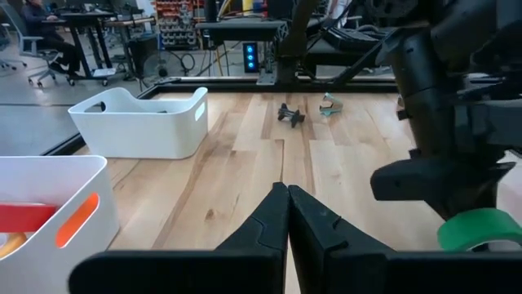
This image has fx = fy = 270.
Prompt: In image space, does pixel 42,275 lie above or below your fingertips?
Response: below

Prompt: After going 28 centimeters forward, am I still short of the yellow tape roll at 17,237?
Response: no

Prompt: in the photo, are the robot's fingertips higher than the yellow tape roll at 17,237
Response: yes

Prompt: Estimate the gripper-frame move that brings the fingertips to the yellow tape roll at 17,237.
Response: 250 millimeters to the left, 112 millimeters down and 113 millimeters forward

